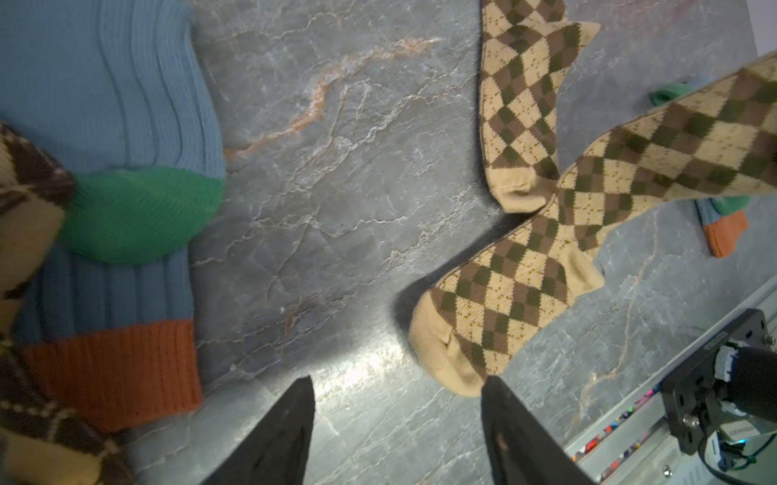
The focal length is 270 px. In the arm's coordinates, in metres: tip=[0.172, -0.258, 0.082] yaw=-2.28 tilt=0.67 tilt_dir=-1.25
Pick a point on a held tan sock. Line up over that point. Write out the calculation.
Held tan sock: pixel (446, 357)
Where the gripper would land: (348, 342)
Gap right in the picture ≈ 0.057 m
Gap up in the picture ≈ -0.010 m
Picture right, in the arm's axes = (cos(yaw), sin(yaw)) = (cos(-2.28), sin(-2.28)) = (-0.651, -0.759)
Picture up, in the arm's axes = (-sin(yaw), cos(yaw)) = (0.759, -0.651)
Move = gap right × picture right + gap up × picture up = 0.057 × (-0.651, -0.759) + (-0.010) × (0.759, -0.651) = (-0.045, -0.037) m
Goal = tip + move = (0.172, -0.258) + (-0.045, -0.037) = (0.127, -0.295) m
Length of the move = √((-0.045)² + (-0.037)²) = 0.058 m
Lined up already (within 0.02 m)? 0.058 ≥ 0.02, so no
